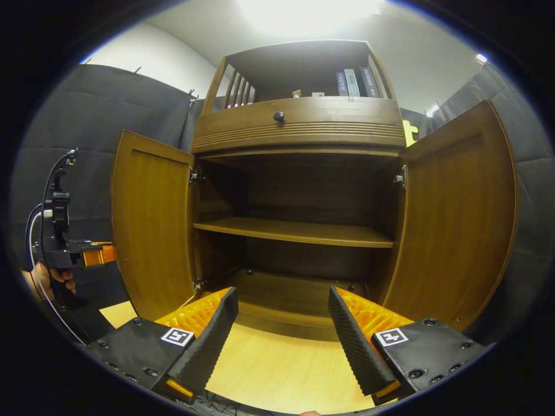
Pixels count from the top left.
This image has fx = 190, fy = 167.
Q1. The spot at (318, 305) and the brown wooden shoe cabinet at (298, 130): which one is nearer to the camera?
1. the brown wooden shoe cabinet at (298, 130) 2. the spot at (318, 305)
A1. 1

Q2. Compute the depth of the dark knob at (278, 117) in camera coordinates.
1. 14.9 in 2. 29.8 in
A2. 1

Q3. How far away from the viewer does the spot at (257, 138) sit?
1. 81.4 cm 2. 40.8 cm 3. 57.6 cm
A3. 2

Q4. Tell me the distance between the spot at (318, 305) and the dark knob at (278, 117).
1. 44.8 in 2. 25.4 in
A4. 2

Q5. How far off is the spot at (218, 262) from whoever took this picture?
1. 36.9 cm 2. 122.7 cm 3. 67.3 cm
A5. 3

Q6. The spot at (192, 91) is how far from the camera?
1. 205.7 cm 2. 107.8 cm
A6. 2

